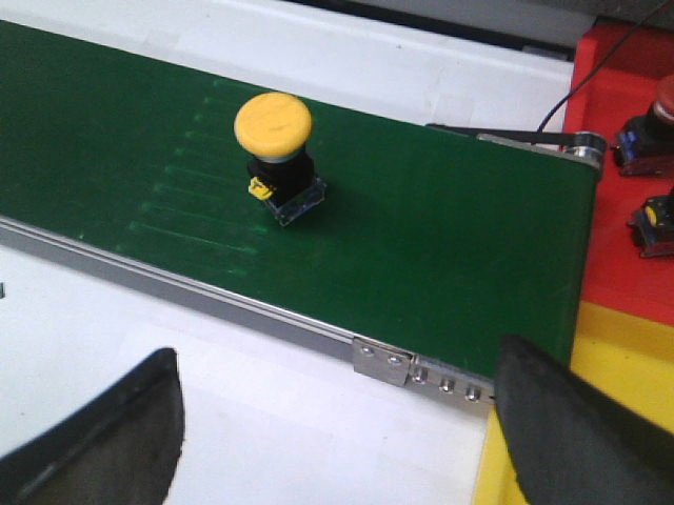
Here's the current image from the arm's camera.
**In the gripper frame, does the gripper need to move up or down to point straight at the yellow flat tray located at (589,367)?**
Down.

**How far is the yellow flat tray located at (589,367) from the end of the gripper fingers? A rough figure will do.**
About 275 mm.

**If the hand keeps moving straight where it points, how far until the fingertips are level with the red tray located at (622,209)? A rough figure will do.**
About 270 mm.

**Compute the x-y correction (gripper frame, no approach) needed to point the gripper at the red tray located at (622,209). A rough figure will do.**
Right 207 mm, then down 42 mm.

